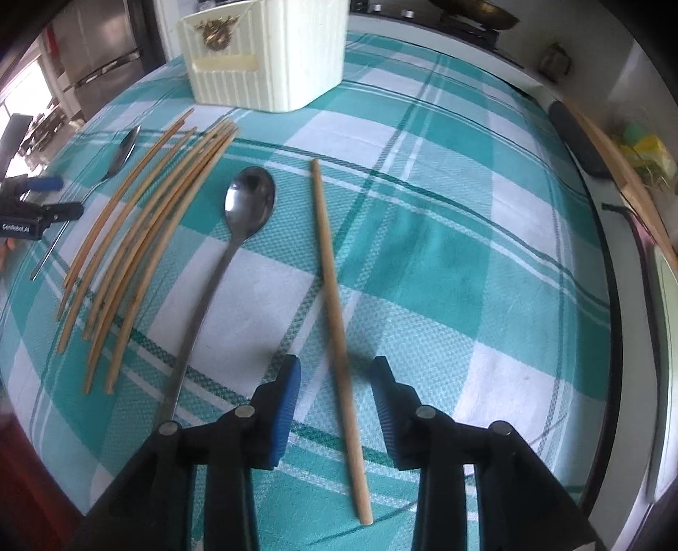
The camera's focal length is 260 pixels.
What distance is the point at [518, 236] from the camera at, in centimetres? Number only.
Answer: 16.6
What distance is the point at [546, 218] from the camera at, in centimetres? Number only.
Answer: 18.0
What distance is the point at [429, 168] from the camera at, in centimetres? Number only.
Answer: 18.6
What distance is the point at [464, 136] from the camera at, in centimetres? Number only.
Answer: 21.3
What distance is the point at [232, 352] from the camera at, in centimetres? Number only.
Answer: 12.6
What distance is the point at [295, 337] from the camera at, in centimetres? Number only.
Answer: 13.1
